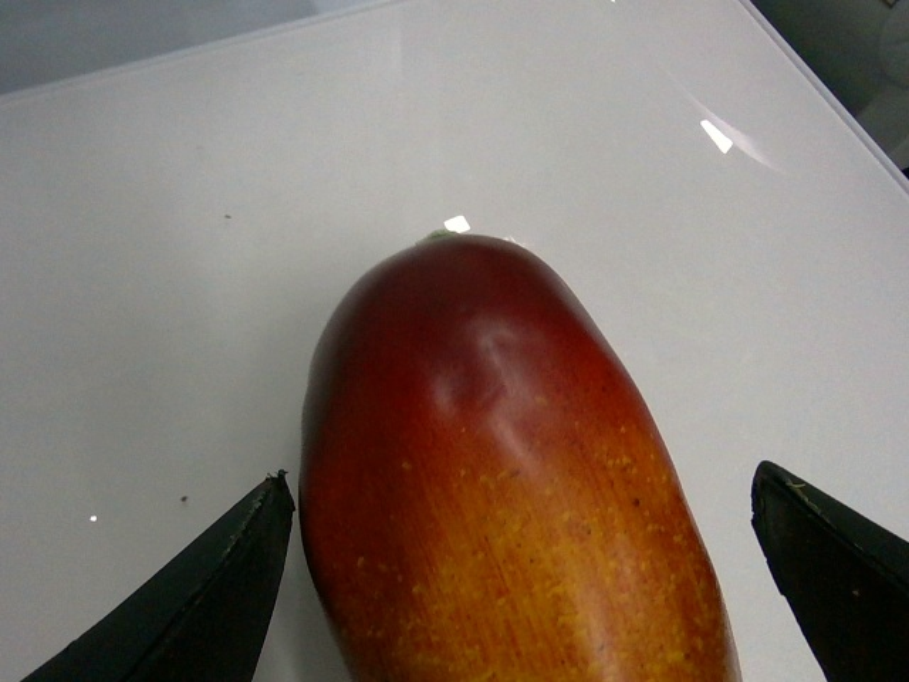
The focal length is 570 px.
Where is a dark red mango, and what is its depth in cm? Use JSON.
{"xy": [512, 485], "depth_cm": 7.2}
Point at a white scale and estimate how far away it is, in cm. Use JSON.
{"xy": [172, 213], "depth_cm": 15.9}
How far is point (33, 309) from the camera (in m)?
0.147
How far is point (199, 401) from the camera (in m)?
0.140
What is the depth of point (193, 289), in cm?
15.2
